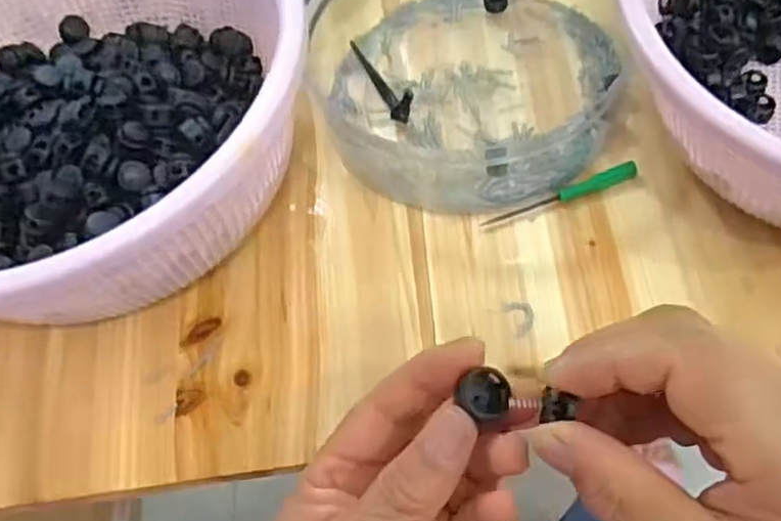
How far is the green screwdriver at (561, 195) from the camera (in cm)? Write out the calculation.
Edge pixels: (485, 227), (637, 165)
Real size across the view: about 9.8 cm
Size in the image = sqrt((637 - 485)^2 + (227 - 165)^2) = 164 px
Focal length: about 740 px
Distance from the camera = focal length * real size / size in the image = 740 * 9.8 / 164 = 44.2 cm
